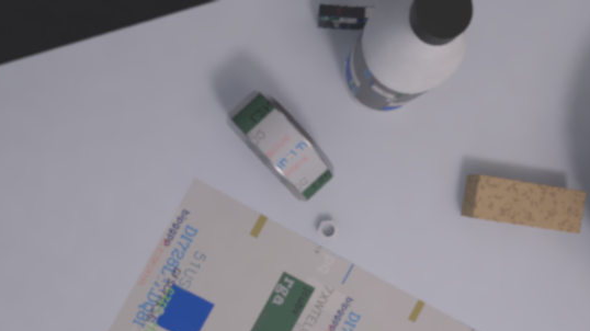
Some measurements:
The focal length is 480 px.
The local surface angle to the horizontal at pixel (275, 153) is 4 deg.
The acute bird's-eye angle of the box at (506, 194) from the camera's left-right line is 9 deg.
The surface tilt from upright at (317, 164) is 50 deg.
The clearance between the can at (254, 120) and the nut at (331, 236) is 31mm.
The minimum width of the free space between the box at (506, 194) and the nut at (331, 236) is 106mm.
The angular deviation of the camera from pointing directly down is 2 deg.
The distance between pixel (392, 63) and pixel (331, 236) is 164mm.
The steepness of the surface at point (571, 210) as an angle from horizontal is 0 deg.
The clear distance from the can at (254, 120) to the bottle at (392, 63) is 54mm.
